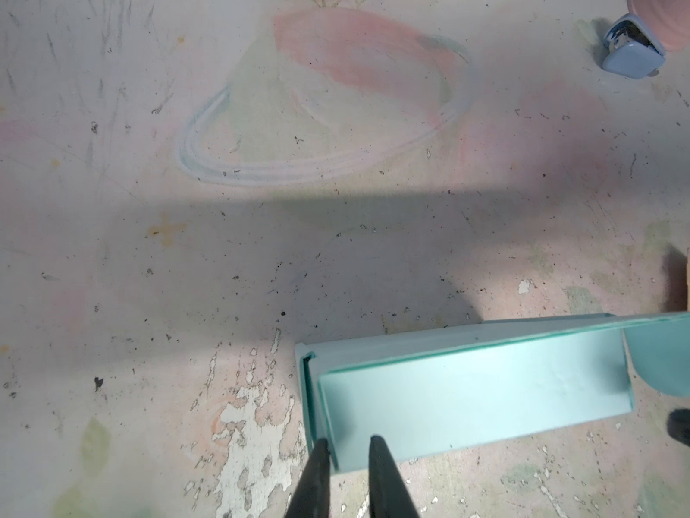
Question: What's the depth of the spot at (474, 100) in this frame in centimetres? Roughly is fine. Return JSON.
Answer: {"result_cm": 29}

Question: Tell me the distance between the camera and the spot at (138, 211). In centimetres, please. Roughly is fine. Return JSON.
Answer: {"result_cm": 21}

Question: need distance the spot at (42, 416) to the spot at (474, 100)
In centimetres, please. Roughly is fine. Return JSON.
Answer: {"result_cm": 40}

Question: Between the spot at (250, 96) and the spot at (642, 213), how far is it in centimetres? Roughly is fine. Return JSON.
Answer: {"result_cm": 39}

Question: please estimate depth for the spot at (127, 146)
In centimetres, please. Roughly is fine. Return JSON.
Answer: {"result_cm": 22}

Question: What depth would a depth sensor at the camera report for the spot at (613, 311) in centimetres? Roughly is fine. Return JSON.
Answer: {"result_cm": 26}

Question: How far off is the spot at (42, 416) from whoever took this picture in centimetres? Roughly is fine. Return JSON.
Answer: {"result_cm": 17}

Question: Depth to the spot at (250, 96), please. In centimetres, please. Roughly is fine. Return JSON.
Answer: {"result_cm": 24}

